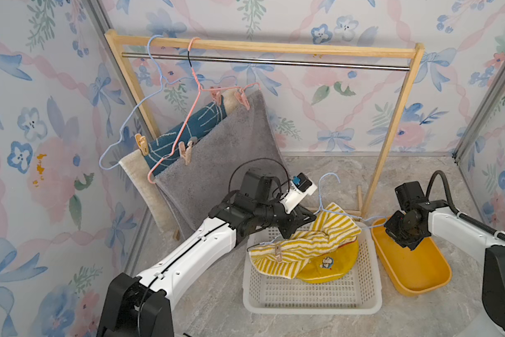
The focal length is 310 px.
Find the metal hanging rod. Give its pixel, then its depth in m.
(136, 54), 0.632 m
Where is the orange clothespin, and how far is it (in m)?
(141, 140), 0.666 m
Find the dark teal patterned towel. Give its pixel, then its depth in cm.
(162, 148), 73.1 cm
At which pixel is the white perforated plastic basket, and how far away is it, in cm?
(359, 291), 87.5 cm
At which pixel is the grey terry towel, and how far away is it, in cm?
(245, 140), 85.0 cm
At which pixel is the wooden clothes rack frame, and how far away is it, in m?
(114, 39), 0.603 m
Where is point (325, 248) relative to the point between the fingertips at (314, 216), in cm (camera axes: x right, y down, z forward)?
3.1, 8.3, 2.1
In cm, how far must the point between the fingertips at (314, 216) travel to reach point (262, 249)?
15.8
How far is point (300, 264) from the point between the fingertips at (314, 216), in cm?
16.0
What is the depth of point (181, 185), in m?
0.71
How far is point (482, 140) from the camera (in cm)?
112.8
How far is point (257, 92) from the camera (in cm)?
84.8
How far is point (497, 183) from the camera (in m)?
1.05
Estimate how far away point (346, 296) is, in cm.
87.5
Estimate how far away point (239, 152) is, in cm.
85.3
